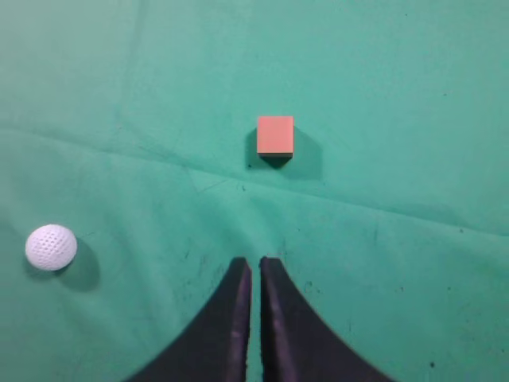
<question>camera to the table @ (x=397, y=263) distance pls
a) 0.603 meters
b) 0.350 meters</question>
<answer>b)</answer>
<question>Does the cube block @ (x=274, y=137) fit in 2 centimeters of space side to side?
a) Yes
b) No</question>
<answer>b)</answer>
